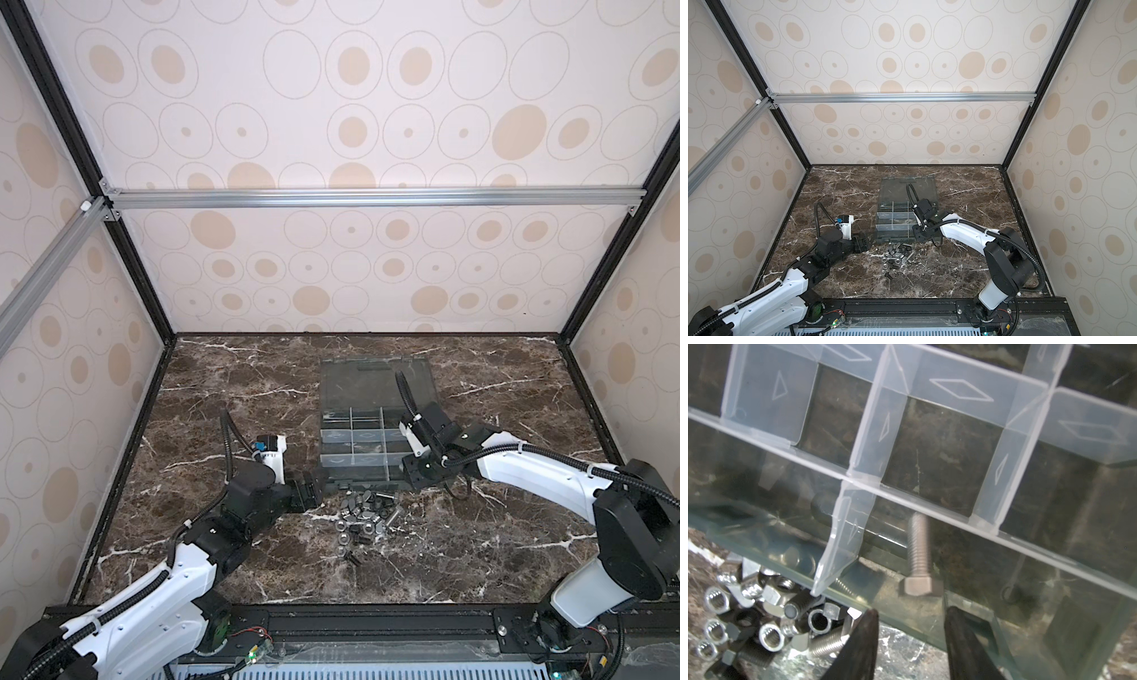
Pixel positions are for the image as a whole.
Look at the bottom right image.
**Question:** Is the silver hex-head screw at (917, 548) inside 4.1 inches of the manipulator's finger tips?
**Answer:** yes

